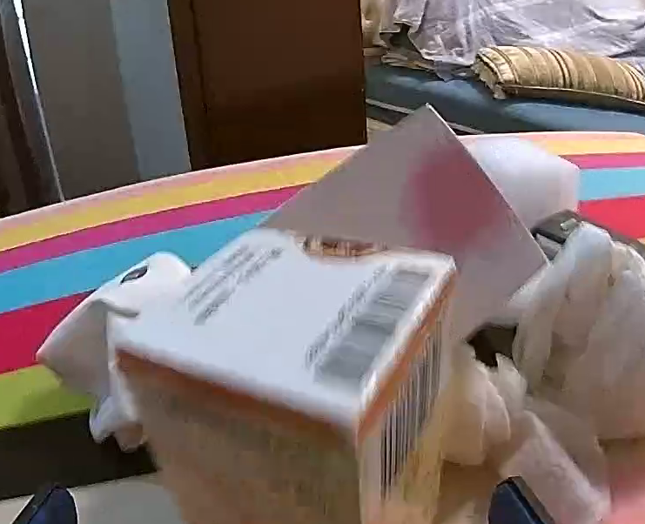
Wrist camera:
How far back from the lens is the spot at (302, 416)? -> About 7.7 cm
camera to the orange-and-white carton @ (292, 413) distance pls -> About 7.8 cm
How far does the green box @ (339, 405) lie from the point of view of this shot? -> This image doesn't seem to have a green box in it.
